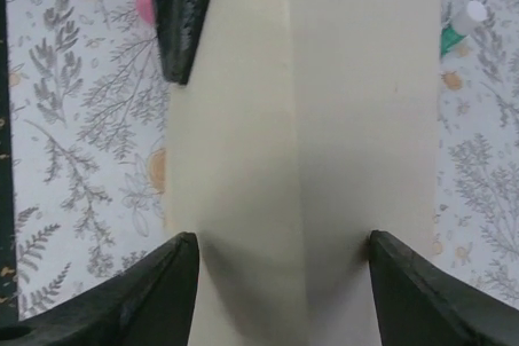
[request] Is the small white cap right of the gripper or left of it?
[reply] right
[request] After going 140 millimeters forward, am I still short of the small white cap? (yes/no)
[reply] Yes
